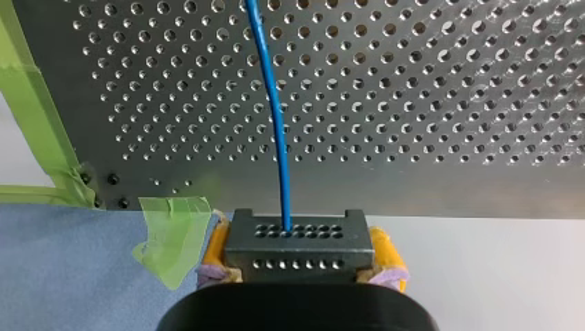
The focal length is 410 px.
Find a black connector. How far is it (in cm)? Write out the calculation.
Position in the image: (331, 242)
Edge pixels: (225, 245), (371, 246)
Apparent span = sqrt((371 - 225)^2 + (246 - 245)^2) = 146 px
Physical span ≈ 4.0 cm
Distance = focal length * physical span / apparent span = 410 * 4.0 / 146 = 11.2 cm
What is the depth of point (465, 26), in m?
0.288
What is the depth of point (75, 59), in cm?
33.1
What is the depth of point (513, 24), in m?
0.284
